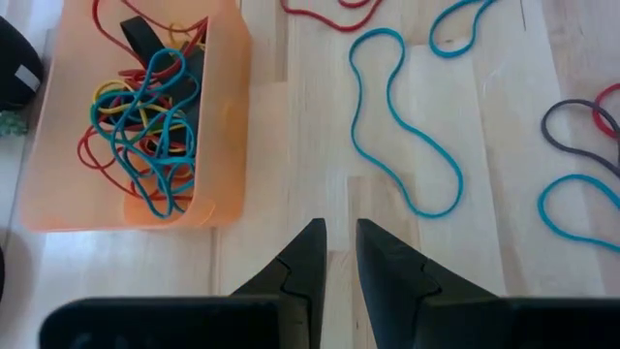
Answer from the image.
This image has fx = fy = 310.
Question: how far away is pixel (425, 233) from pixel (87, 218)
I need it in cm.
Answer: 24.4 centimeters

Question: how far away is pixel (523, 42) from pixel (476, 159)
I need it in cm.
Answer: 8.5 centimeters

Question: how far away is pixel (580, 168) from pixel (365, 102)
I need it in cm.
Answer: 13.3 centimeters

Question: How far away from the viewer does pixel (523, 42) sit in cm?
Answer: 20.2 centimeters

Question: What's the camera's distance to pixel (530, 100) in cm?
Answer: 19.3 centimeters

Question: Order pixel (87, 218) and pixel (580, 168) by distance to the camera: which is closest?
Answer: pixel (580, 168)

